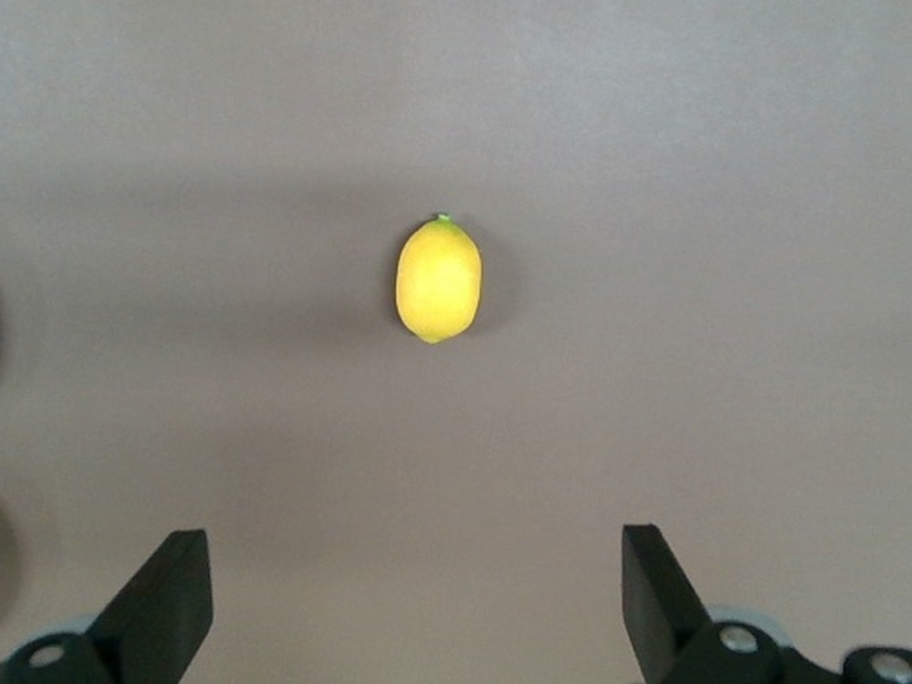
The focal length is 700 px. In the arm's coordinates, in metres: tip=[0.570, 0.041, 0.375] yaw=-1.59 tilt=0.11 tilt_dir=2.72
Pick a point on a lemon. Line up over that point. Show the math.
Lemon: pixel (437, 277)
Where the gripper would land: (463, 268)
Gap right in the picture ~ -0.018 m
Gap up in the picture ~ -0.006 m
Picture right, in the arm's axes = (cos(yaw), sin(yaw)) = (cos(-1.59), sin(-1.59)) = (-0.019, -1.000)
Picture up, in the arm's axes = (-sin(yaw), cos(yaw)) = (1.000, -0.019)
Move = gap right * picture right + gap up * picture up = -0.018 * (-0.019, -1.000) + (-0.006) * (1.000, -0.019) = (-0.006, 0.018) m
Goal = tip + move = (0.570, 0.041) + (-0.006, 0.018) = (0.564, 0.059) m
Distance to move = sqrt((-0.006)**2 + 0.018**2) = 0.019 m
Lined up already (within 0.02 m)? 0.019 < 0.02, so yes
